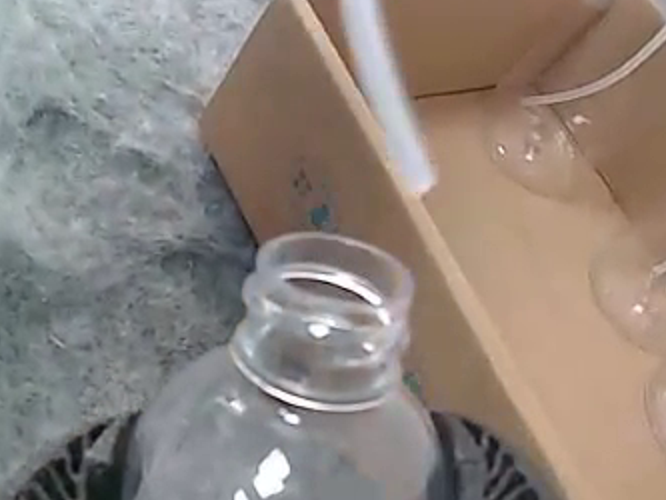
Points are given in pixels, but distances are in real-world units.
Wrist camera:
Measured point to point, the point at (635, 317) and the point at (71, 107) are 18.8 cm apart.
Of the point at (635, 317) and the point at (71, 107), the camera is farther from the point at (635, 317).
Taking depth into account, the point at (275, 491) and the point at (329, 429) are 0.9 cm apart.
